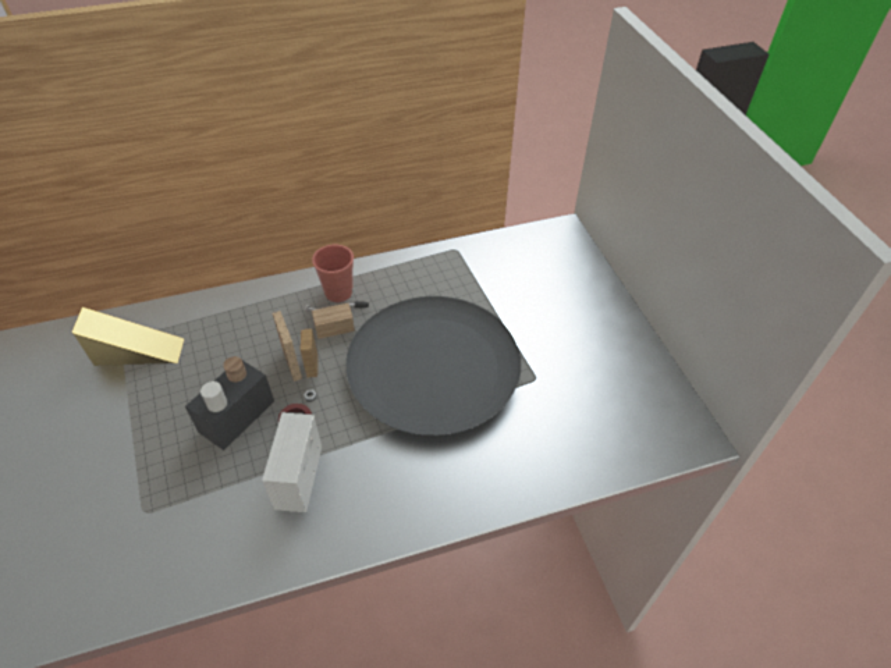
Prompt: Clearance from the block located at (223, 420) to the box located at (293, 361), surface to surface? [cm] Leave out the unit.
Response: 4

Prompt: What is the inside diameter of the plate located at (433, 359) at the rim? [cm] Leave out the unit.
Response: 27

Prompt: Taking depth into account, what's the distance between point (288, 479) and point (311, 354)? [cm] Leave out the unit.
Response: 22

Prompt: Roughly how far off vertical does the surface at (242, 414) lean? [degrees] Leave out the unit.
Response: 0

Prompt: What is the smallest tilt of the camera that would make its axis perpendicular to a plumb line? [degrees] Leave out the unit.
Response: 50

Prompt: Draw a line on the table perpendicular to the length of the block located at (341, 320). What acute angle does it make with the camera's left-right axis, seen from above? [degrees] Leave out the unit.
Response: 73

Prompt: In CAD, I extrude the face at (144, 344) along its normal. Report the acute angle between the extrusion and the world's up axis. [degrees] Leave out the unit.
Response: 31

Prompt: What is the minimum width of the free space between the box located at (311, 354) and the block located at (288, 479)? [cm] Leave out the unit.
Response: 12

